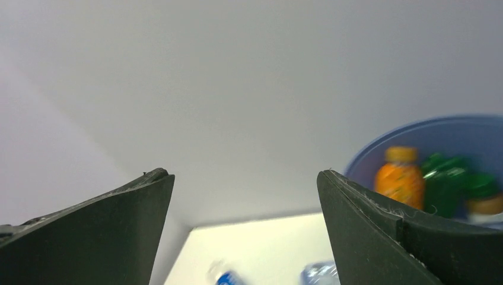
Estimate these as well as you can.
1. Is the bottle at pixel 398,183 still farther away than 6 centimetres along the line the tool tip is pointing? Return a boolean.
true
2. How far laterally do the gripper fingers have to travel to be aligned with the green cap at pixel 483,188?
34.0 centimetres right, roughly.
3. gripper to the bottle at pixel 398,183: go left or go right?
Right, judging by the image.
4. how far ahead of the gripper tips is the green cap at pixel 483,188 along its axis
10.2 centimetres or so.
